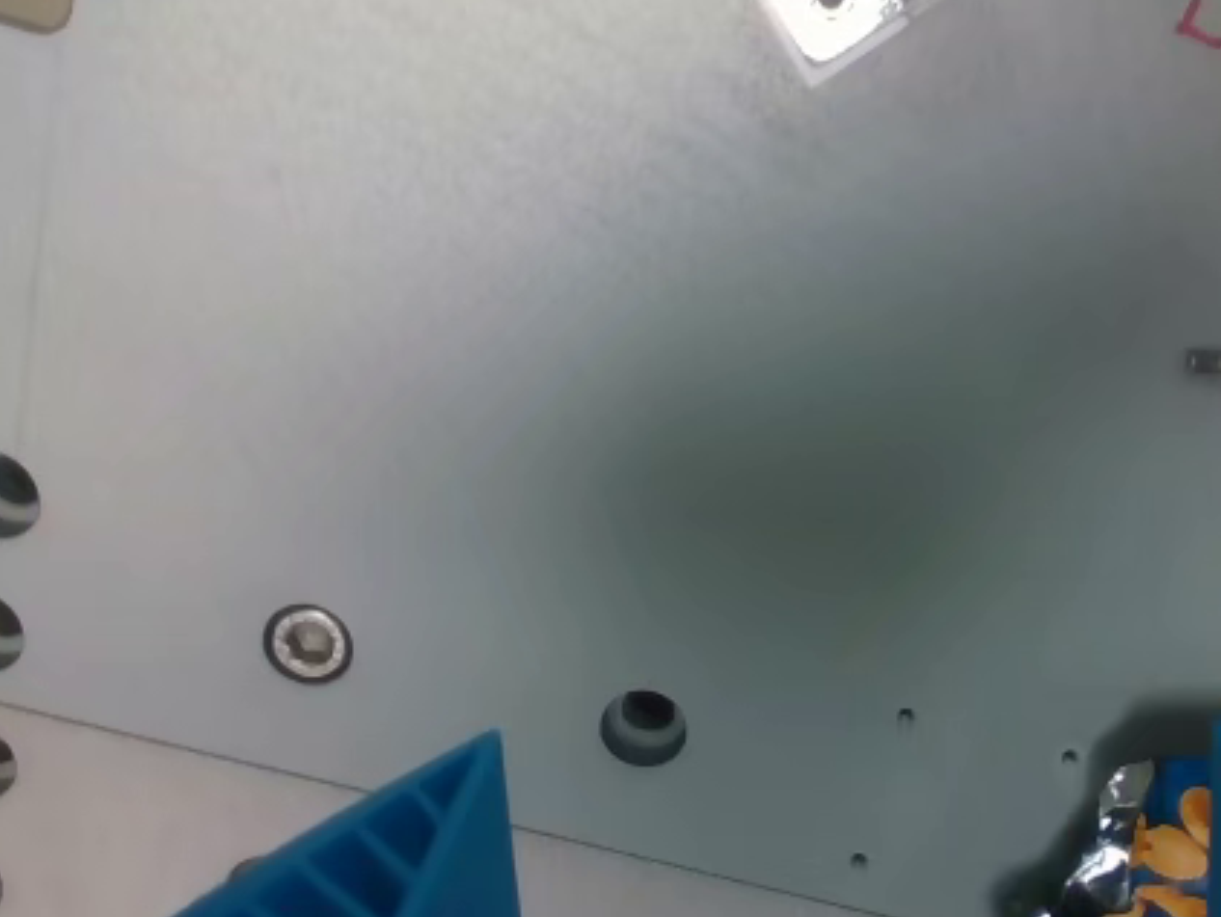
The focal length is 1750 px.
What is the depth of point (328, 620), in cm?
36.0
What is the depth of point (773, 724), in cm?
37.1
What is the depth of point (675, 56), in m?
0.314
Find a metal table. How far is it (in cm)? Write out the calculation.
Pixel: (779, 368)
Endpoints: (836, 79), (836, 901)
Size in the image = 901 - 79 = 822 px
Physical size ≈ 17.3 cm
Distance from the camera = focal length * physical size / size in the image = 1750 * 17.3 / 822 = 36.8 cm
